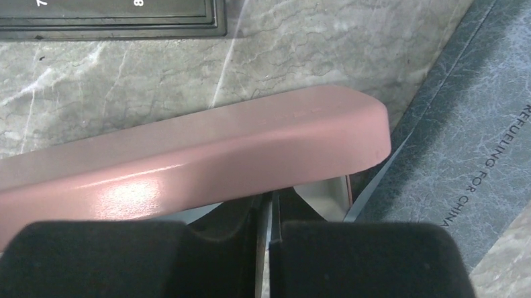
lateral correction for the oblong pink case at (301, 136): 1.1 cm to the right
